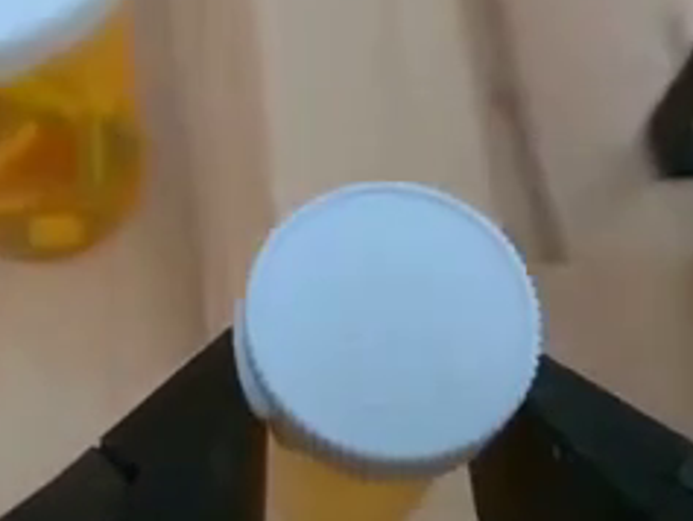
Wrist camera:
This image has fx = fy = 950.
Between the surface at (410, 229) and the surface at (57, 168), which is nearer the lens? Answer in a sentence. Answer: Looking at the surface at (57, 168) and the surface at (410, 229), the camera sits closer to the surface at (410, 229).
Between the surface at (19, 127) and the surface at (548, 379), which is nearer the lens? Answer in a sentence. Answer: Looking at the surface at (548, 379) and the surface at (19, 127), the camera sits closer to the surface at (548, 379).
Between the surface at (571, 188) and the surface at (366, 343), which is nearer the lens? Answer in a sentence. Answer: Looking at the surface at (366, 343) and the surface at (571, 188), the camera sits closer to the surface at (366, 343).
